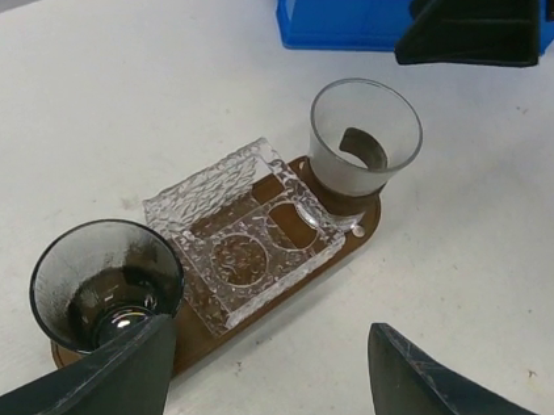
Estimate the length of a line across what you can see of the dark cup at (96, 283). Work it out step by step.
Actual size ≈ 8.0 cm
Endpoints: (33, 311), (173, 251)
Size in the image = sqrt((173 - 33)^2 + (311 - 251)^2) = 152 px
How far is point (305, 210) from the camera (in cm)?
36.1
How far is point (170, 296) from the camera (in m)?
0.314
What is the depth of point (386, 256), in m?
0.482
